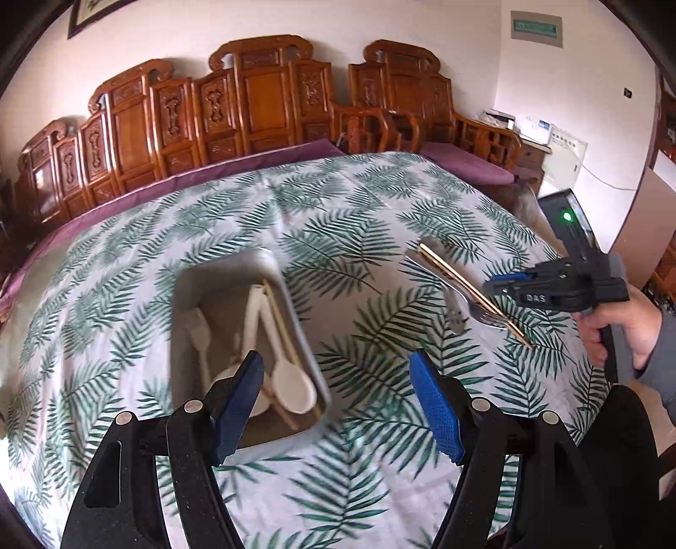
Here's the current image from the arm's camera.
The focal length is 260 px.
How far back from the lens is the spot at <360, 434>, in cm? around 19.8 cm
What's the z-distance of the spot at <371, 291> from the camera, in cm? around 31.8 cm
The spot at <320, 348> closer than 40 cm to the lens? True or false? true
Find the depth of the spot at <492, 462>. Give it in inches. around 1.8 in
